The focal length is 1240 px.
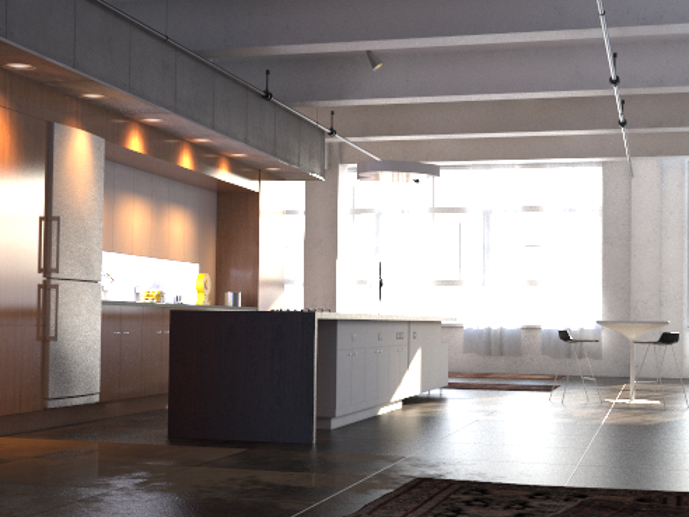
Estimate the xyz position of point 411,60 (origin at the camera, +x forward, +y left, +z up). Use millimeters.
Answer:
(14350, -751, 2262)

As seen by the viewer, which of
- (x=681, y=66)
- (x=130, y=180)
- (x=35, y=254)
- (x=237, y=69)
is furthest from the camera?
(x=237, y=69)

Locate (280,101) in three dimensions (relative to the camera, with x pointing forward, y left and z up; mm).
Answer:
(13825, 717, 1745)

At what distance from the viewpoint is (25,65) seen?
888 cm

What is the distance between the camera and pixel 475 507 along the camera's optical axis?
5.89 m

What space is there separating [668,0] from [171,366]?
5288 mm

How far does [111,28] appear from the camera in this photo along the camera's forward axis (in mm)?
9718

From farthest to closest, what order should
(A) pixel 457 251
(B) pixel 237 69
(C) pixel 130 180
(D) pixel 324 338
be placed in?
(A) pixel 457 251 → (B) pixel 237 69 → (C) pixel 130 180 → (D) pixel 324 338

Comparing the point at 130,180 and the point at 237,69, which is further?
the point at 237,69

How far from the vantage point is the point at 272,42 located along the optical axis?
11.7 meters

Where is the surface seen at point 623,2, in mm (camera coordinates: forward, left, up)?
(10930, -2398, 2209)

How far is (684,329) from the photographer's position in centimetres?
2184

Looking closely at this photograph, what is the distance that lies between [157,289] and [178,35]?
3.22 metres

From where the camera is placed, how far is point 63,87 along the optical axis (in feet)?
32.0

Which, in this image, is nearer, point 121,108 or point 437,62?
point 121,108

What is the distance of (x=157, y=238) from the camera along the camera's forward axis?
13.3 meters

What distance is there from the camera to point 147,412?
38.2 feet

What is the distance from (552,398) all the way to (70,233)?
723cm

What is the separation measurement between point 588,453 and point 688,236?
1403 cm

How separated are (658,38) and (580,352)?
9.31 meters

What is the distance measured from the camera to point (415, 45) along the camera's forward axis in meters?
11.7

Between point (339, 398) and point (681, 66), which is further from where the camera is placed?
point (681, 66)

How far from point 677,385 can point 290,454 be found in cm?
1188
